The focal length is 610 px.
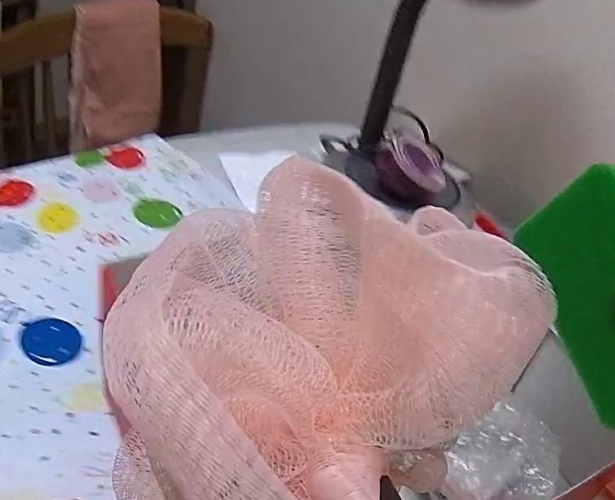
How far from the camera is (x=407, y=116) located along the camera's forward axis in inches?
31.31

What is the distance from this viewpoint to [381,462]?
0.12 meters

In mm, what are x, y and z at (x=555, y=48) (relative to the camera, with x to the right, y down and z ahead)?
(269, -230, 610)

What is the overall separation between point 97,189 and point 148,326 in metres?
0.47

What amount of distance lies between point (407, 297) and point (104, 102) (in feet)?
3.26

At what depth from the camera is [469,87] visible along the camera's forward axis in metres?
0.71

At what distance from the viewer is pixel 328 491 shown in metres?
0.12

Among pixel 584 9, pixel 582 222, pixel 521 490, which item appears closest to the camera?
pixel 582 222

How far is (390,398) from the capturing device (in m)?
0.13

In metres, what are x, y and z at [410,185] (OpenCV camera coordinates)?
(0.094, -0.061, 0.556)

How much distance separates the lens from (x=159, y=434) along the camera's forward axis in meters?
0.11

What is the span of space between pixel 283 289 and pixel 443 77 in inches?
26.15

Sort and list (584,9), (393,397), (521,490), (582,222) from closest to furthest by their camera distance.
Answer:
(393,397), (582,222), (521,490), (584,9)

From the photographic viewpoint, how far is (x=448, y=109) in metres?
0.74

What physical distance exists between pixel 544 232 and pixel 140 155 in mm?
466

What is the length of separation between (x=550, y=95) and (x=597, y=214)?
0.46m

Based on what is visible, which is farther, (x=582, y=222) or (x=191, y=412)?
(x=582, y=222)

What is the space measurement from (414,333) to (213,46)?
1058 millimetres

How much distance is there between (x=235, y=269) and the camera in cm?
13.7

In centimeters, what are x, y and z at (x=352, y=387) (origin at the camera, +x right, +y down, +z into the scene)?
(1.0, 3.0, 13.0)

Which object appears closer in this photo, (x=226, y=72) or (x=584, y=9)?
(x=584, y=9)

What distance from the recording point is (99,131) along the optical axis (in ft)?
3.36
